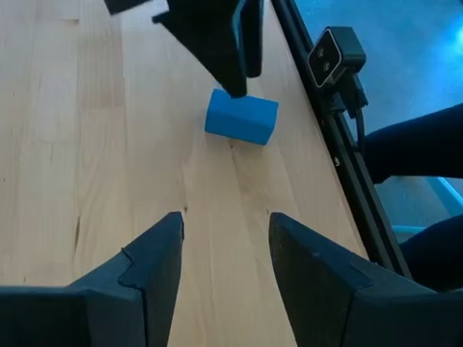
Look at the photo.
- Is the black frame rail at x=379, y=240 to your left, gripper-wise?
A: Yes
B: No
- B
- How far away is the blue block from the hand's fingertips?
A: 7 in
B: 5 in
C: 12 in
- A
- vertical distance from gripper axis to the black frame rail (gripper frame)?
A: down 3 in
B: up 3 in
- A
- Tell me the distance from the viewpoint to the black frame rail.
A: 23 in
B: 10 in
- B
